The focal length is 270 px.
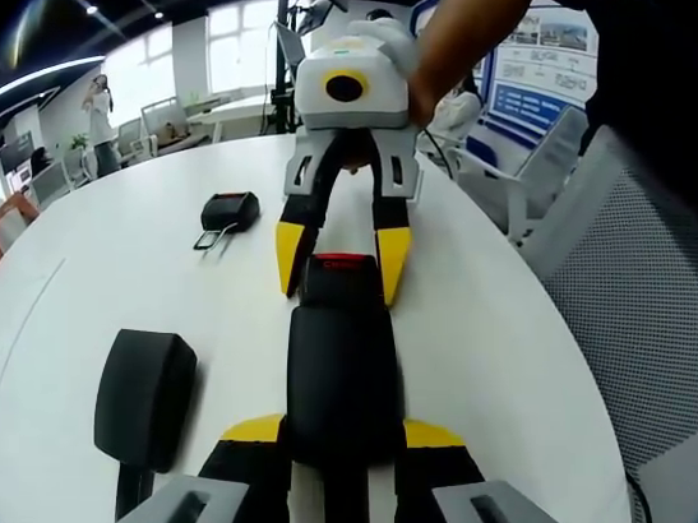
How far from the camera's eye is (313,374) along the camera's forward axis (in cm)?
10.4

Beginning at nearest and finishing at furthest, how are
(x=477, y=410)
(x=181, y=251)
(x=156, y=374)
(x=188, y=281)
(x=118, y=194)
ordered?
(x=156, y=374)
(x=477, y=410)
(x=188, y=281)
(x=181, y=251)
(x=118, y=194)

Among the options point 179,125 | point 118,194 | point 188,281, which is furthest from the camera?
point 179,125

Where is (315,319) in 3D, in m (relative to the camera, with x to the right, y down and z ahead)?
(-0.016, 0.028, 0.129)

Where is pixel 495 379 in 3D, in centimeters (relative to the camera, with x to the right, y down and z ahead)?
(8.8, 6.7, 13.3)

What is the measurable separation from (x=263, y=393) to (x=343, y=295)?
0.069m

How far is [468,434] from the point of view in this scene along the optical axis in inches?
4.23

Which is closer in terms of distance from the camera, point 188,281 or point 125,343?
point 125,343

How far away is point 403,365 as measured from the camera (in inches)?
5.56

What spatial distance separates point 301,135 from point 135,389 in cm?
20.9

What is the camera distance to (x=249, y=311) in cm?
16.6

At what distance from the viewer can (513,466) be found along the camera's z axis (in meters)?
0.090

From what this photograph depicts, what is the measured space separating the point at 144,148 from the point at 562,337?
3.067 m

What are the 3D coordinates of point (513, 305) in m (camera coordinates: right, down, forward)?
(0.129, 0.030, 0.183)

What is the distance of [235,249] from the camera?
22.1 centimetres

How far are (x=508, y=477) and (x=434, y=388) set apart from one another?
0.222 ft

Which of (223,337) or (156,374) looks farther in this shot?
(223,337)

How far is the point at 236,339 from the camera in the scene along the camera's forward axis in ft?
0.485

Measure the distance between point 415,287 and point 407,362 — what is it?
0.064 m

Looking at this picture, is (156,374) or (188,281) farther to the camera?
(188,281)

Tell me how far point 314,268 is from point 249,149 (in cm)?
44.8

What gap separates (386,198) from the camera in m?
0.179

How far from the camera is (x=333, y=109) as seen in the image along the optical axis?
0.172 meters
